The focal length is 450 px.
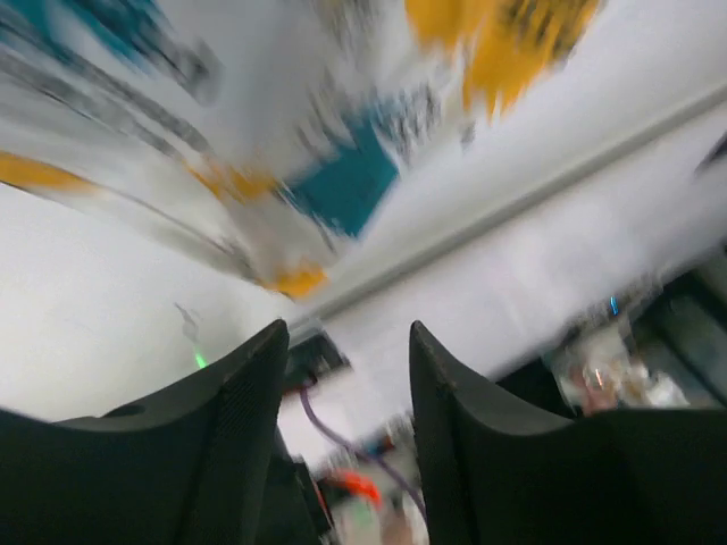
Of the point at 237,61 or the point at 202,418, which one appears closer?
the point at 202,418

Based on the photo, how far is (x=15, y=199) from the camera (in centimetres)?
15.9

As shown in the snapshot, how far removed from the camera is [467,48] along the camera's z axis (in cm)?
19.8

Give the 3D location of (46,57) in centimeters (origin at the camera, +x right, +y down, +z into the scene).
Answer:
(-9.4, -6.5, 13.1)

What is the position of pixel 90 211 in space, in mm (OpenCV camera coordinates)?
(-109, -26, 176)

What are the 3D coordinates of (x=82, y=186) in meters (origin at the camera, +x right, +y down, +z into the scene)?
(-0.106, -0.034, 0.167)

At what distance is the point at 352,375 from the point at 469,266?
0.524 ft

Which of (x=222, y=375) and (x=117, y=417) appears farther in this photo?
(x=222, y=375)

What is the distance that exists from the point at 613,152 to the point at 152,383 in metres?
0.374

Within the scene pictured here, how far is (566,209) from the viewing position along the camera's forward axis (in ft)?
1.200

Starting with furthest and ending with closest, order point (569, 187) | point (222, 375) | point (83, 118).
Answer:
point (569, 187) > point (83, 118) > point (222, 375)

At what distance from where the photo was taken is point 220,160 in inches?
7.35

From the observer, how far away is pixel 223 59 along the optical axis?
15.5 centimetres

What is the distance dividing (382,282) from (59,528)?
29.3 cm

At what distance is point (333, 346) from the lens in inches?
14.63

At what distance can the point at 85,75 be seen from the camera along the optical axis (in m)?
0.139

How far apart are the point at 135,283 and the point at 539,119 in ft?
0.794

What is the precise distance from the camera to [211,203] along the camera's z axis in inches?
7.96

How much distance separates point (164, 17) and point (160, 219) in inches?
3.35

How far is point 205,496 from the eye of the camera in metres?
0.073

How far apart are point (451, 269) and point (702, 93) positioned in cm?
22.8

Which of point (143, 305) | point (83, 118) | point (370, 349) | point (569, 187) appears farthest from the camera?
point (370, 349)
